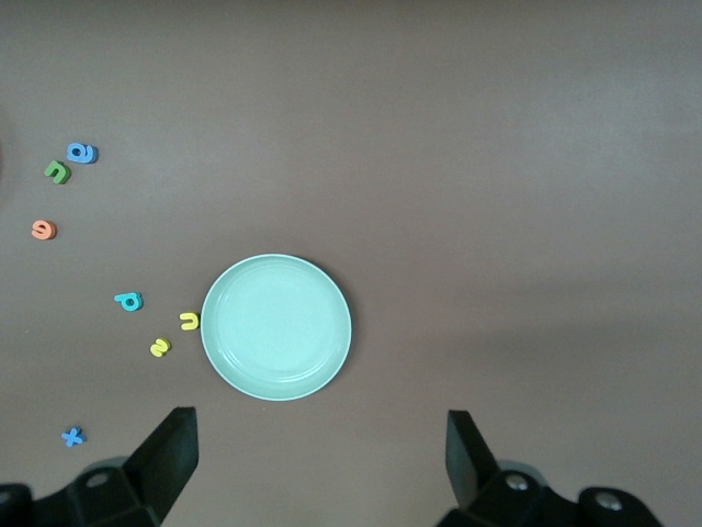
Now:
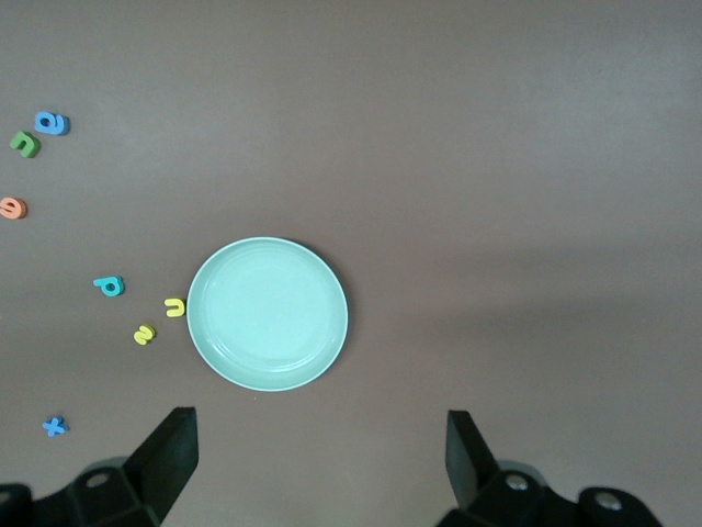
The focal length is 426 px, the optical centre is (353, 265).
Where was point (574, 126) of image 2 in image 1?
[558, 149]
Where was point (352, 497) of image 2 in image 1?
[357, 508]
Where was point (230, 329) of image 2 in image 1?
[241, 342]
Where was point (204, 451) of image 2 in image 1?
[210, 458]
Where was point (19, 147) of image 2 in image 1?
[52, 175]
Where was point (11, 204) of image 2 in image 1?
[42, 226]
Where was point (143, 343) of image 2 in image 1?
[158, 355]
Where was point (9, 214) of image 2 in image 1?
[40, 235]
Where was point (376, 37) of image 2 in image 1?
[375, 73]
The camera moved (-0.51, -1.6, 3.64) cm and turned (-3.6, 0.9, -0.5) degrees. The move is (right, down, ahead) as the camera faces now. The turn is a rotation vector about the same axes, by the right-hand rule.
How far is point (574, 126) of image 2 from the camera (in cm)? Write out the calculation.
Same point in image 1: (558, 149)
Lens distortion: small
With the camera's turn undone = (558, 149) rotated by (3.6, -0.9, 0.5) degrees = (555, 123)
Disparity in x = 555 - 574 = -19 px
Pixels from centre = 555 - 353 = 202 px
Depth = (focal length * move right - pixels from centre * move ahead) / disparity = (426 * (-0.51) - 202 * 3.64) / (-19) = (-217.26 - 735.28) / (-19) = -952.54 / (-19) = 50.1 cm
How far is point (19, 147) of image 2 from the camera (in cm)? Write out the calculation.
Same point in image 1: (52, 175)
Lens distortion: small
With the camera's turn undone = (52, 175) rotated by (3.6, -0.9, 0.5) degrees = (38, 143)
Disparity in x = 38 - 19 = 19 px
Pixels from centre = 38 - 353 = -315 px
Depth = (focal length * move right - pixels from centre * move ahead) / disparity = (426 * (-0.51) - (-315) * 3.64) / 19 = (-217.26 - (-1146.6)) / 19 = 929.34 / 19 = 48.9 cm
